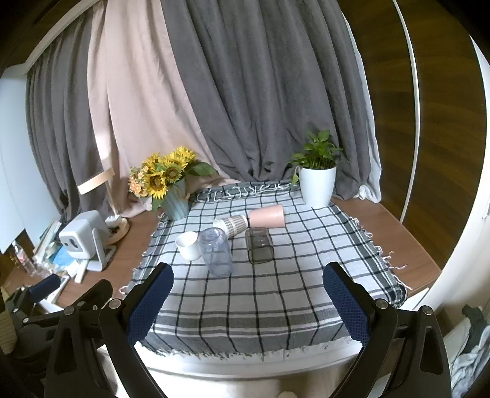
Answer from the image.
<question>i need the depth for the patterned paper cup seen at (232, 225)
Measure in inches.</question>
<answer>22 inches</answer>
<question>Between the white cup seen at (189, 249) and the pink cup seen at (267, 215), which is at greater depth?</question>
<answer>The pink cup</answer>
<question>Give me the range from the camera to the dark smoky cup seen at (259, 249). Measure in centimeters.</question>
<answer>52 centimeters</answer>
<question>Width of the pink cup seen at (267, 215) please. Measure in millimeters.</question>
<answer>65 millimeters</answer>
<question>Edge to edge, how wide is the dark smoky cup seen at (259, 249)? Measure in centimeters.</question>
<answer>7 centimeters</answer>
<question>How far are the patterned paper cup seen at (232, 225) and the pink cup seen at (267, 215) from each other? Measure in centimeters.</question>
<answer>11 centimeters</answer>
